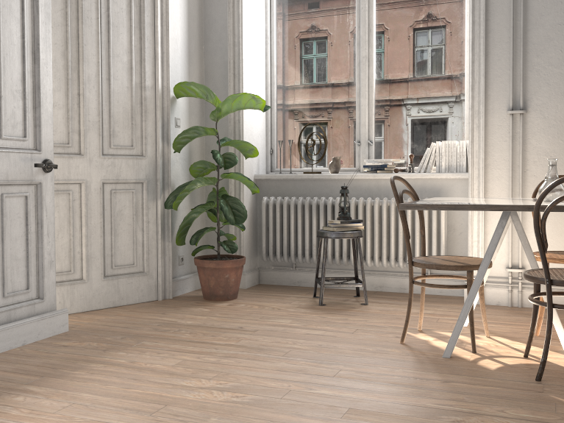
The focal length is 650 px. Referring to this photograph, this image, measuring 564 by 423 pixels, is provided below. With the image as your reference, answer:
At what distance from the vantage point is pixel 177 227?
5.10m

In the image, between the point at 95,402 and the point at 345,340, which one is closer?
the point at 95,402

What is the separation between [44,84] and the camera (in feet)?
12.3

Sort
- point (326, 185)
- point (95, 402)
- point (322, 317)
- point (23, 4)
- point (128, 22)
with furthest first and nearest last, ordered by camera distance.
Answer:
1. point (326, 185)
2. point (128, 22)
3. point (322, 317)
4. point (23, 4)
5. point (95, 402)

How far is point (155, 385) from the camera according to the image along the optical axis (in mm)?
2876

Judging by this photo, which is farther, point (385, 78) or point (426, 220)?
point (385, 78)

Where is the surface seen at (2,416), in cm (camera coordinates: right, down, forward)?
(-107, 79, 250)

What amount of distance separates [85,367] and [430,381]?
1625mm

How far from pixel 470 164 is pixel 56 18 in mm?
3008

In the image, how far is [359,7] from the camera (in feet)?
17.8

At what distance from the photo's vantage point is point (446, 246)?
4.96 metres

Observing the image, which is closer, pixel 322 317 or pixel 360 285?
pixel 322 317

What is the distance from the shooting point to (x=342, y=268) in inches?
211

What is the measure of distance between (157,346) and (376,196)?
7.75ft

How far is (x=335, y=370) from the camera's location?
3.09 meters

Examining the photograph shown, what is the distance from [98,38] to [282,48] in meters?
1.80

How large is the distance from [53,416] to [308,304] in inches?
96.6

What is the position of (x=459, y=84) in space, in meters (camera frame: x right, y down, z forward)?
(1.40, -1.01, 5.17)

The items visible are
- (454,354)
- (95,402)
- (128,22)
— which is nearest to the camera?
(95,402)

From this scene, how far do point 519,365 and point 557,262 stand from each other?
80 centimetres

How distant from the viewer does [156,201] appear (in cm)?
484

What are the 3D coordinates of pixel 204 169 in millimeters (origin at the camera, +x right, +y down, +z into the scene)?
(-598, -324, 5036)

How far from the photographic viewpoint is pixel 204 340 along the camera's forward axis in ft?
12.0
